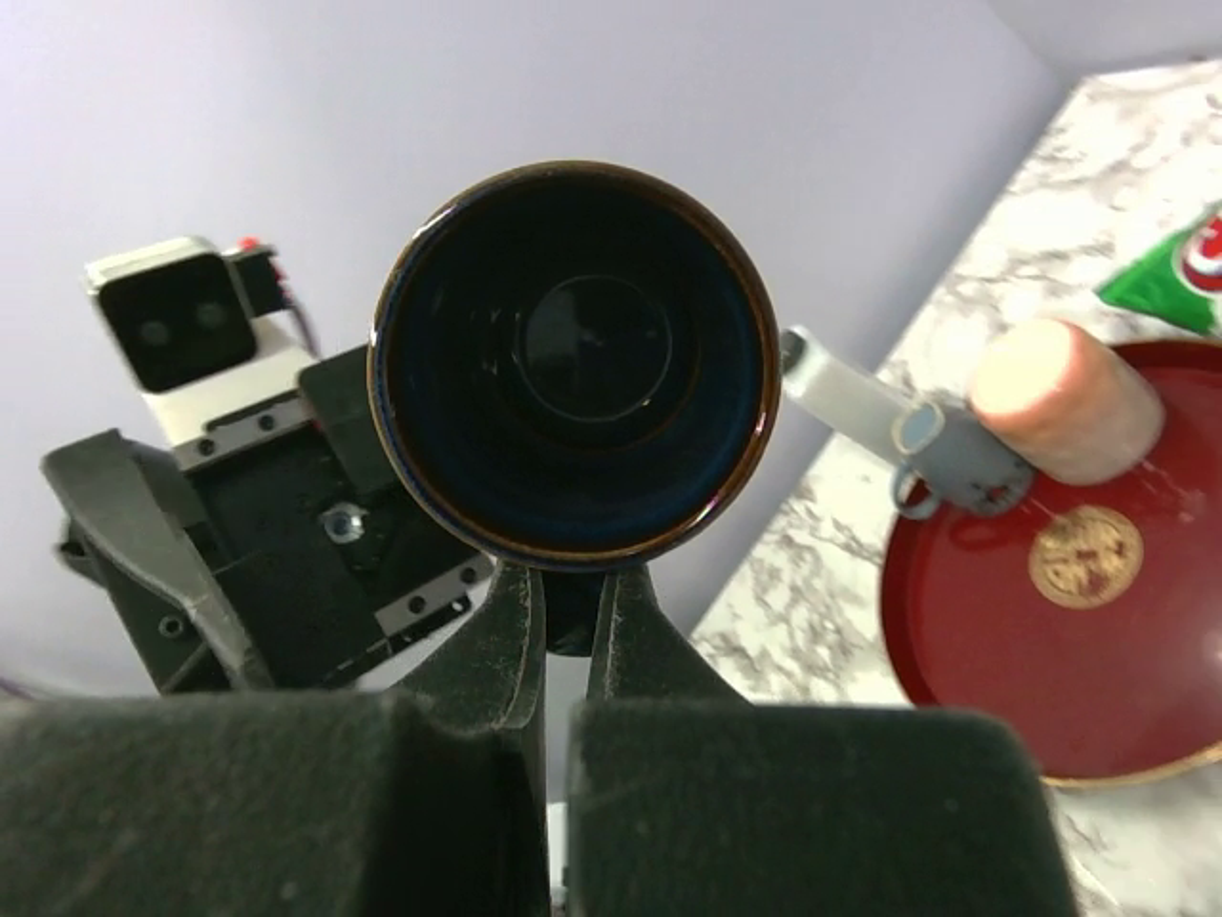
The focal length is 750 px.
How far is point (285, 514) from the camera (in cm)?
24.3
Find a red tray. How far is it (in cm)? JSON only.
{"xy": [1062, 616], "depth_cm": 48.4}
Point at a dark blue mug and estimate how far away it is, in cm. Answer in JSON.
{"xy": [575, 354], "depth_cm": 14.0}
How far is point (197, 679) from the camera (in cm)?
20.3
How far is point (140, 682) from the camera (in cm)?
76.5
